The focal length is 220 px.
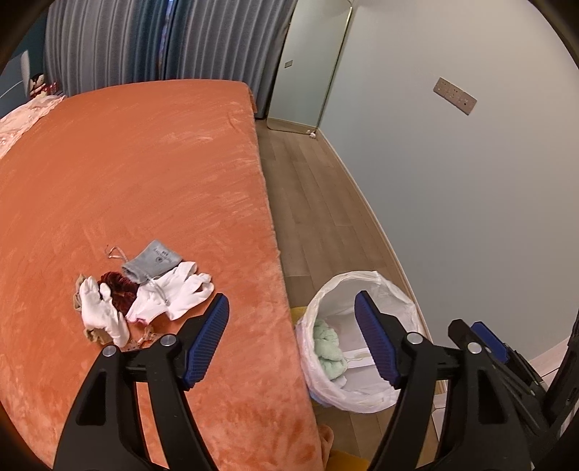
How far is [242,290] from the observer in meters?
0.354

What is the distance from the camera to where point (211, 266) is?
36.3cm

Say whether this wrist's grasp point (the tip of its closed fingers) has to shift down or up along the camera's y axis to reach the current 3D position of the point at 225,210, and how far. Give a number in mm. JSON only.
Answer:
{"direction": "up", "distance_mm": 87}

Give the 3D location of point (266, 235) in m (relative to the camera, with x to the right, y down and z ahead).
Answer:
(-0.048, 0.000, 0.450)

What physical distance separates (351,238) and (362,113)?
2.895 feet

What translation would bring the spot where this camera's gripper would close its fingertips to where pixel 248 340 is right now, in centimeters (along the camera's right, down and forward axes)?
(-6.3, 12.1, 17.2)

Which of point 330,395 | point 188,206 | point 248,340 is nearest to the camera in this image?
point 330,395

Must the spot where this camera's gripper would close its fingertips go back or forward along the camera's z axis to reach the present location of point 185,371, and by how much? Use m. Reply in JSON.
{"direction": "back", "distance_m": 0.066}

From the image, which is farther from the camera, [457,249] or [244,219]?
[457,249]

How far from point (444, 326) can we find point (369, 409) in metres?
0.832

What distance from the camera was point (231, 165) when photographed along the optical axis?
550 millimetres

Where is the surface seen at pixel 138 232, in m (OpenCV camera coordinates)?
(-0.294, -0.006, 0.358)

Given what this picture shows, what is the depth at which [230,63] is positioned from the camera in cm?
136.7

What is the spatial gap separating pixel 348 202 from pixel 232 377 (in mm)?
1325

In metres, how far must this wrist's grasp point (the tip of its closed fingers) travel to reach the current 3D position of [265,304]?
0.237

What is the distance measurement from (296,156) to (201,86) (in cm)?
88.5

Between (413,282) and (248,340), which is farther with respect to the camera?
(413,282)

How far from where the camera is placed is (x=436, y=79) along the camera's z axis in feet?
2.369

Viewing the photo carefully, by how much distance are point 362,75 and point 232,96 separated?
1003 millimetres

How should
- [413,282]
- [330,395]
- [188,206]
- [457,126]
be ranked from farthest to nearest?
[413,282]
[457,126]
[188,206]
[330,395]

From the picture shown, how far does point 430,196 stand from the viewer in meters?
0.901

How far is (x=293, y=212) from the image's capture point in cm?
122.8

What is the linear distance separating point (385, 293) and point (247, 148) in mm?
540

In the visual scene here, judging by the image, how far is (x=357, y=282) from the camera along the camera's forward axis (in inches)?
15.82

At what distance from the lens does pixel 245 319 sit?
1.061 ft

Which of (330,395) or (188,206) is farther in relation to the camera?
(188,206)

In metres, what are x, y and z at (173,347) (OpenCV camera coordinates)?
(-0.046, 0.044, 0.071)
